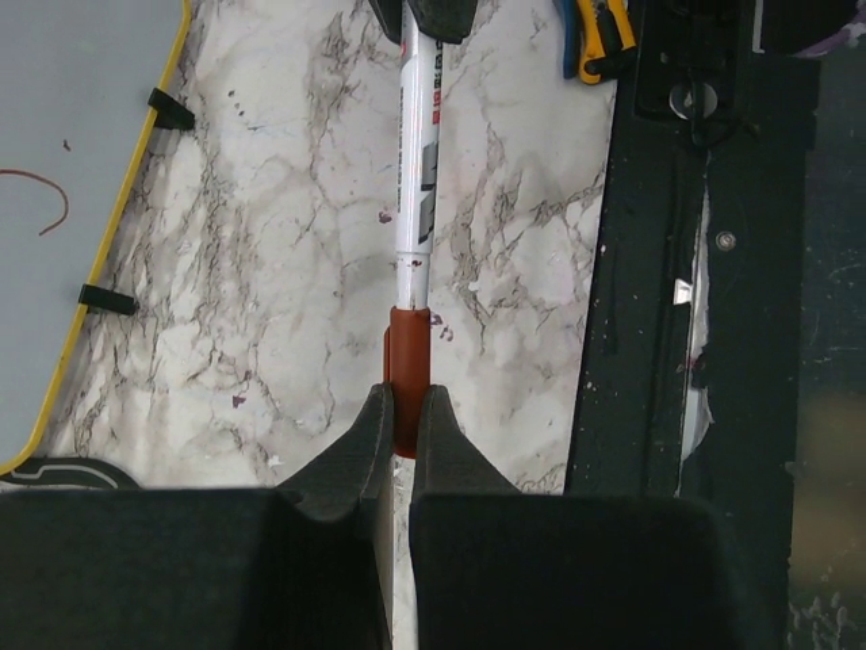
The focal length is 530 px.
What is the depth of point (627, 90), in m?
0.359
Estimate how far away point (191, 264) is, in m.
0.361
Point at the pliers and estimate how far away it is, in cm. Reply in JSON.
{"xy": [600, 37], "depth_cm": 35.2}
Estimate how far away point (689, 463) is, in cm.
30.5
